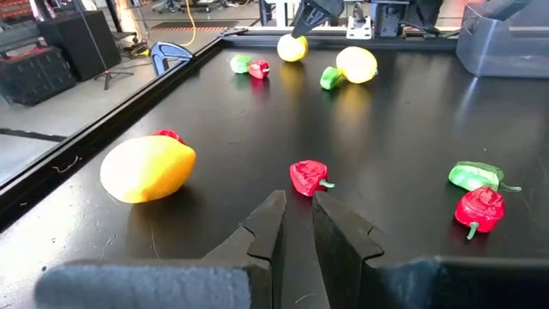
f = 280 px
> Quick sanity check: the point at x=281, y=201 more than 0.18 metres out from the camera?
No.
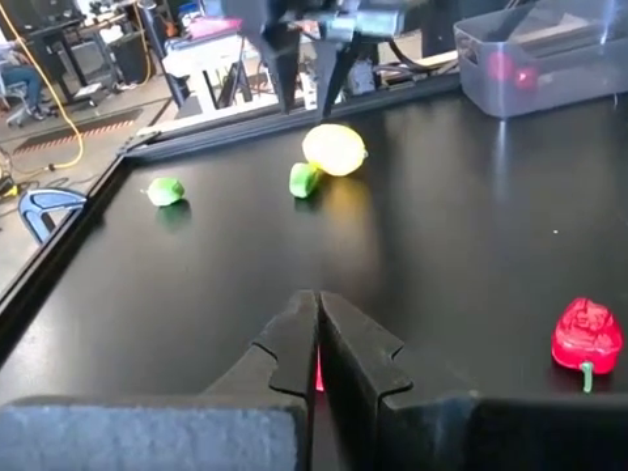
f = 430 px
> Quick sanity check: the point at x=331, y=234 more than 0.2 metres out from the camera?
Yes.
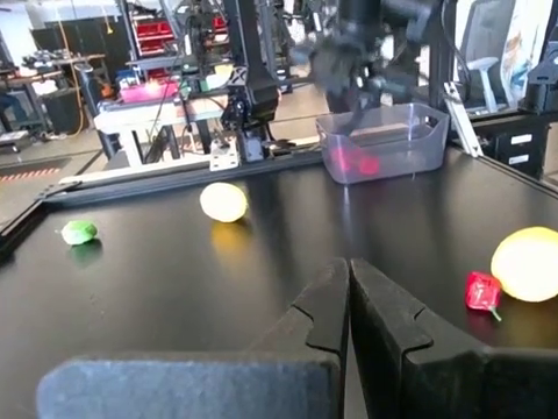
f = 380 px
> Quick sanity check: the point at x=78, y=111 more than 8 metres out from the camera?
No.
